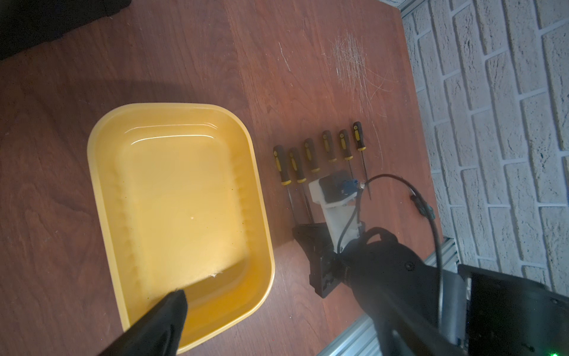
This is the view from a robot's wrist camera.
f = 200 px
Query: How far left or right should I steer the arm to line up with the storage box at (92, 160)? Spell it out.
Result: Left: seven inches
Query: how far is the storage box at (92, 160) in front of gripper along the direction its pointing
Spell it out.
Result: Four inches
